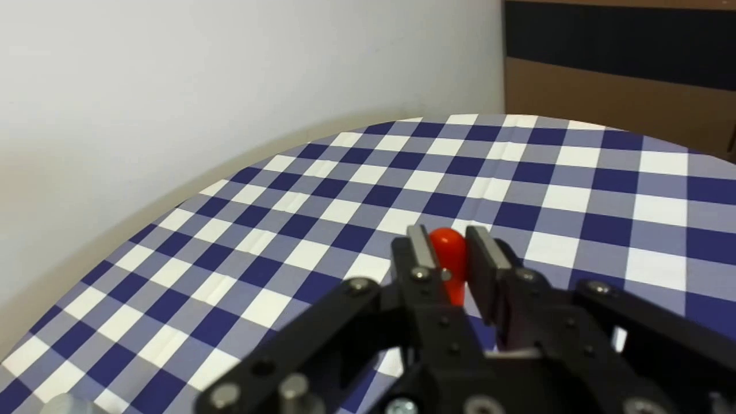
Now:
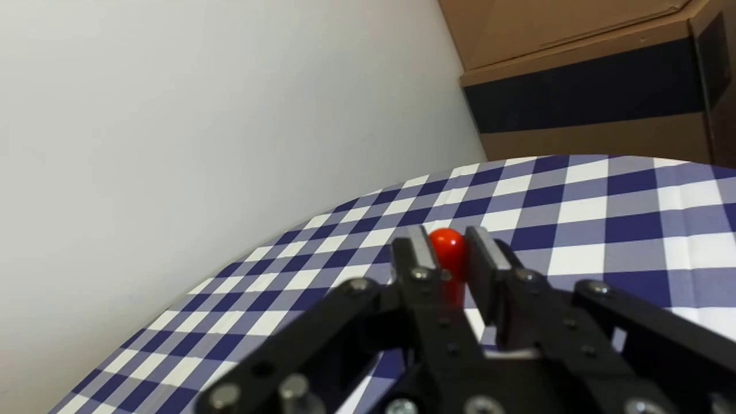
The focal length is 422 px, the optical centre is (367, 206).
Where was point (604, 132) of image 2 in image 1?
[640, 89]
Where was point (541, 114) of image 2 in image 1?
[581, 54]
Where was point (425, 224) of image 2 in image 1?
[482, 180]
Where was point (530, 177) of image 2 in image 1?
[601, 153]
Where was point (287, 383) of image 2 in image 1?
on the gripper
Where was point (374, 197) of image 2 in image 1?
[414, 126]
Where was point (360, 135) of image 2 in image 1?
[392, 39]
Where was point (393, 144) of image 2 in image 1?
[422, 55]
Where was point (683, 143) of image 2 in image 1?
[715, 120]
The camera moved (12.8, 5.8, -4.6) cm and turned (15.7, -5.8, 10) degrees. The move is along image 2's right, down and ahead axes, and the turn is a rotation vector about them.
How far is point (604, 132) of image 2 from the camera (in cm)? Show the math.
Match in image 1: (640, 89)
Lens distortion: small
Corrected for the turn = (640, 89) rotated by (-15.7, 5.8, -10) degrees = (672, 154)
Parallax in x = 672 - 604 = 68 px
Pixels from centre = 672 - 367 = 305 px
Depth = (focal length * move right - pixels from centre * move ahead) / parallax = (422 * 12.8 - 305 * (-4.6)) / 68 = (5401.6 - (-1403)) / 68 = 6804.6 / 68 = 100.1 cm
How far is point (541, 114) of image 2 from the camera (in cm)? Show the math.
Match in image 1: (581, 54)
Lens distortion: small
Corrected for the turn = (581, 54) rotated by (-15.7, 5.8, -10) degrees = (600, 133)
Parallax in x = 600 - 541 = 59 px
Pixels from centre = 600 - 367 = 233 px
Depth = (focal length * move right - pixels from centre * move ahead) / parallax = (422 * 12.8 - 233 * (-4.6)) / 59 = (5401.6 - (-1071.8)) / 59 = 6473.4 / 59 = 109.7 cm
